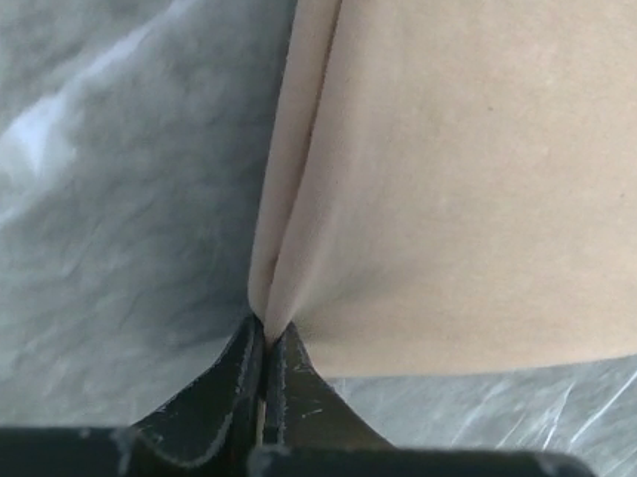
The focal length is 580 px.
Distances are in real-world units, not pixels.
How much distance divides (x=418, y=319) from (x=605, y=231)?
6.4 cm

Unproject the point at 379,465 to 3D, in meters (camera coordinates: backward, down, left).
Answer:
(-0.032, 0.013, -0.003)

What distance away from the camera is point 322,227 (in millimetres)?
134

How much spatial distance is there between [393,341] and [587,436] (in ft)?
0.522

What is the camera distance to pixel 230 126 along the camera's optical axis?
123 millimetres

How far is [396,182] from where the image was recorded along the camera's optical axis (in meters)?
0.143

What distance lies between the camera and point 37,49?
3.99 inches

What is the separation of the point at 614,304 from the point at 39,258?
0.182 metres

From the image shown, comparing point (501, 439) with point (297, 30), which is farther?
point (501, 439)

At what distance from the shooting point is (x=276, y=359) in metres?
0.113

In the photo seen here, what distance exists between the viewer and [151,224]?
12.8 centimetres

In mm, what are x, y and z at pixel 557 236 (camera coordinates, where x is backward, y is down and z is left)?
(-173, -1, -70)

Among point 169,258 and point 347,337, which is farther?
point 347,337

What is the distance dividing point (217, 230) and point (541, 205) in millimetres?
91

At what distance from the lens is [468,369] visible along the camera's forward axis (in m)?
0.195

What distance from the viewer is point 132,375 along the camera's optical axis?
148mm

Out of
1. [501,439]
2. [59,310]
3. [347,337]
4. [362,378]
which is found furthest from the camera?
[501,439]

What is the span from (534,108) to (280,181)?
0.067 metres

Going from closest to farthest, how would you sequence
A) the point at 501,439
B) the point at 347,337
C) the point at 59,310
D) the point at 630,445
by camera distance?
the point at 59,310
the point at 347,337
the point at 501,439
the point at 630,445

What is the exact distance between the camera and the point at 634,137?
0.164 m

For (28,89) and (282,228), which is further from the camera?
(282,228)

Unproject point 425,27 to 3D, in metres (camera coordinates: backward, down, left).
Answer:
(-0.126, -0.045, -0.023)

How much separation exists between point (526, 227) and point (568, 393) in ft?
0.369
